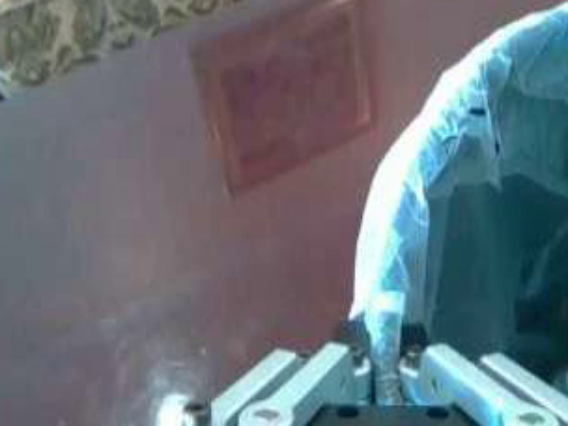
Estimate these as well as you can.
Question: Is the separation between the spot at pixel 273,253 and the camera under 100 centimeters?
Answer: Yep

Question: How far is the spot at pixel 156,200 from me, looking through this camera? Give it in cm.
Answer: 73.9 centimeters

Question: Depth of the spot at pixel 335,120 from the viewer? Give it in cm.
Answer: 76.2 centimeters

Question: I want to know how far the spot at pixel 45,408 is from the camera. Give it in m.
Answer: 0.609 meters

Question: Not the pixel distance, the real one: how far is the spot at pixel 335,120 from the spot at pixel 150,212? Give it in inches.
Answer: 9.3 inches

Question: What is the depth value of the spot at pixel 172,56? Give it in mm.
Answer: 902 millimeters

